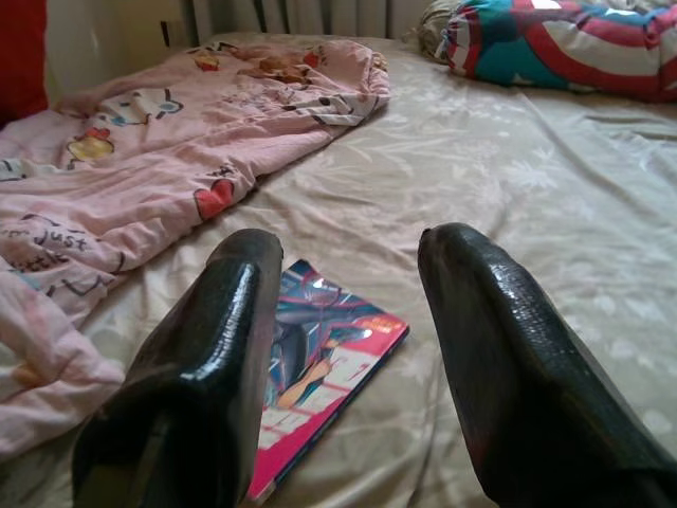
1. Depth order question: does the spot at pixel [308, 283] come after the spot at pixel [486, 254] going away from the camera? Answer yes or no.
yes
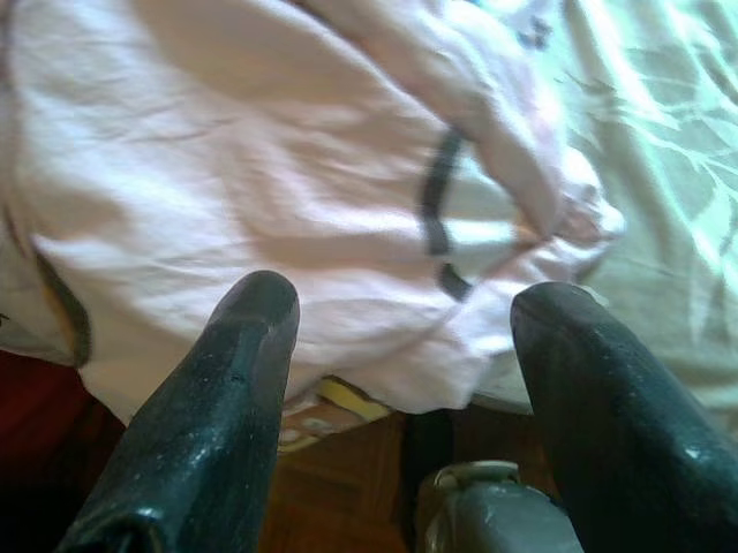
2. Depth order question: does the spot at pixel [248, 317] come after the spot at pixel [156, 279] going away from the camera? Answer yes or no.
no
